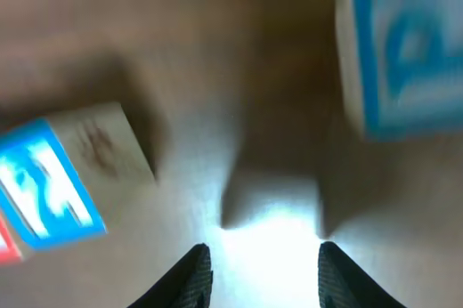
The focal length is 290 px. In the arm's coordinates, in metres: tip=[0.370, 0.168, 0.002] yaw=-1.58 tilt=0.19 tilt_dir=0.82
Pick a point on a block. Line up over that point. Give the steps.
Block: pixel (436, 53)
Where the gripper would land: (265, 241)
Offset right in the image ≈ 0.035 m
Offset up in the image ≈ 0.065 m
Image right, in the arm's axes = (cos(yaw), sin(yaw)) = (cos(-1.58), sin(-1.58)) = (-0.009, -1.000)
Image up, in the arm's axes = (-sin(yaw), cos(yaw)) = (1.000, -0.009)
Move = offset right × image right + offset up × image up = 0.035 × (-0.009, -1.000) + 0.065 × (1.000, -0.009) = (0.065, -0.036) m
Goal = tip + move = (0.370, 0.168) + (0.065, -0.036) = (0.435, 0.132) m
Length of the move = √(0.065² + (-0.036)²) = 0.074 m
Lined up already (within 0.02 m)? 0.074 ≥ 0.02, so no
